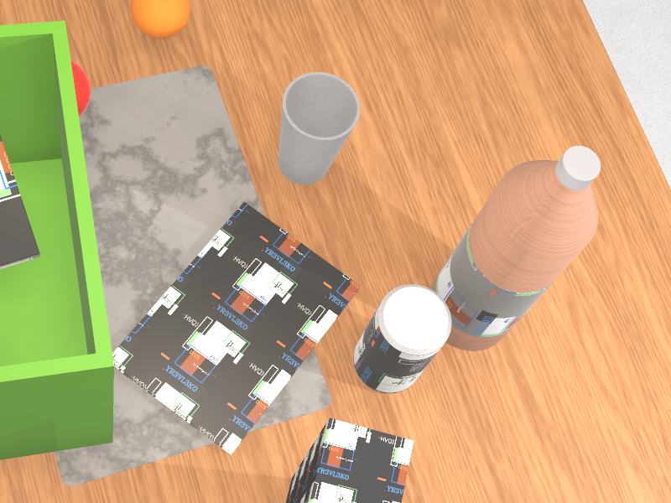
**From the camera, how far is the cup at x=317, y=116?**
approx. 1.174 m

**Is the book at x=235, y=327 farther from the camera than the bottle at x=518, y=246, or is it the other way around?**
the book

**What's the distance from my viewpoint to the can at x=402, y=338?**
approx. 1.014 m

